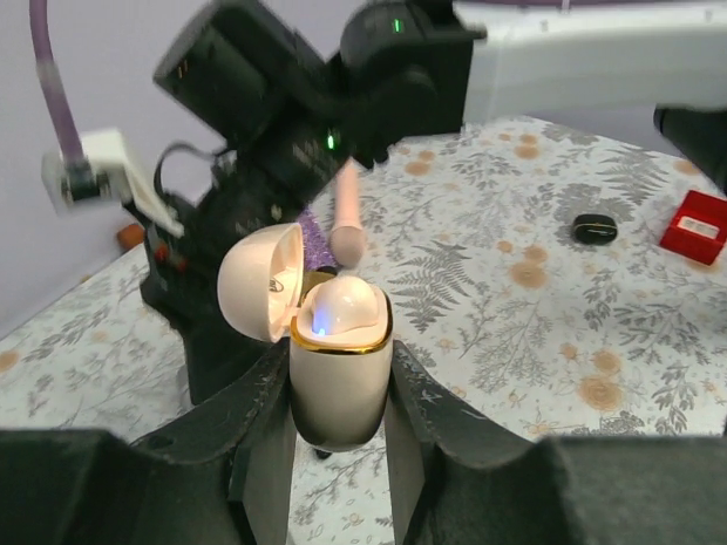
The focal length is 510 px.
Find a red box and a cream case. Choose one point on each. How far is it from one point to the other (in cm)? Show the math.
Red box: pixel (698, 229), depth ≈ 64.7 cm
Cream case: pixel (335, 317), depth ≈ 10.5 cm
Gap in the image plane ≈ 46.5 cm
Depth gap = 64.7 - 10.5 = 54.2 cm
Distance = √(gap in the image plane² + depth gap²) = √(46.5² + 54.2²) = 71.4 cm
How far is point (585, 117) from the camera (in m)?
0.85
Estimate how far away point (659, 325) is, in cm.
56.3
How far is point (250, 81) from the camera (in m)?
0.27
